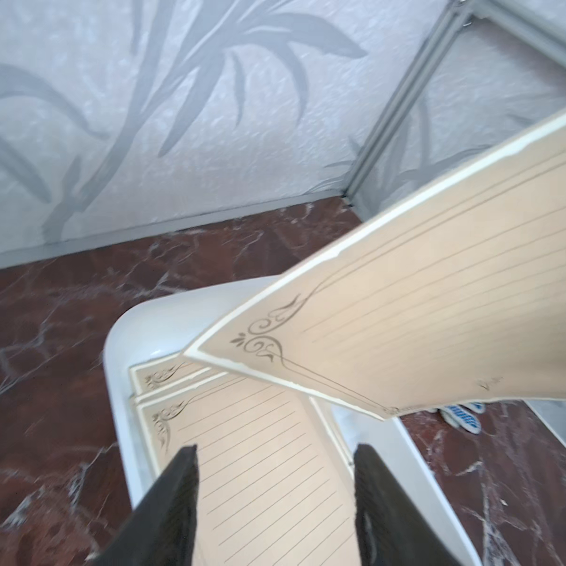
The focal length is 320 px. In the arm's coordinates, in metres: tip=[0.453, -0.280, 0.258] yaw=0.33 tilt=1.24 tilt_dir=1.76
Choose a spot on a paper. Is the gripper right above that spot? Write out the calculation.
Paper: pixel (537, 279)
Going straight down, the gripper lands at: (169, 544)
Gap right in the picture ≈ 0.095 m
Gap up in the picture ≈ 0.059 m
Picture right, in the arm's axes = (cos(yaw), sin(yaw)) = (cos(0.33), sin(0.33)) = (0.946, 0.324)
Picture up, in the arm's axes = (-sin(yaw), cos(yaw)) = (-0.324, 0.946)
Move = gap right × picture right + gap up × picture up = 0.095 × (0.946, 0.324) + 0.059 × (-0.324, 0.946) = (0.071, 0.087) m
Target = tip + move = (0.453, -0.280) + (0.071, 0.087) = (0.524, -0.193) m
Distance to move = √(0.071² + 0.087²) = 0.112 m
Lined up (within 0.02 m)? 0.112 ≥ 0.02, so no
